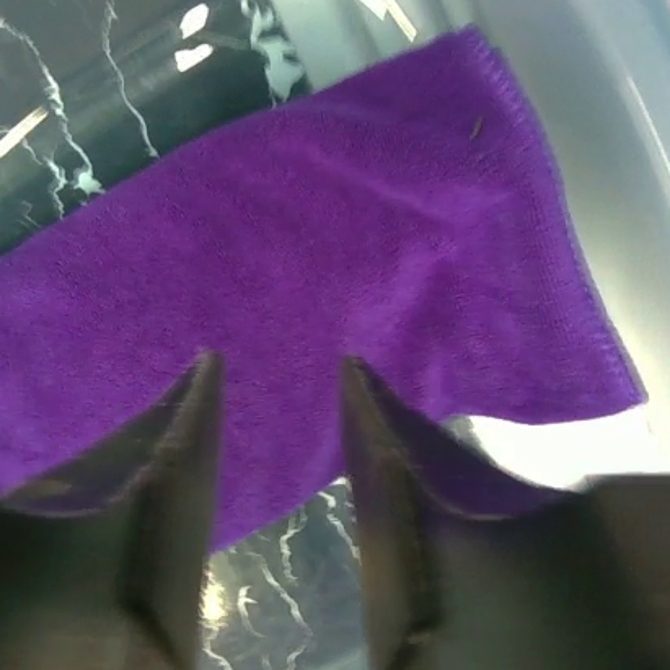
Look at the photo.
After a 10cm push forward along its pointing axis, is the end effector still shy of the purple towel seen at [297, 263]? -> no
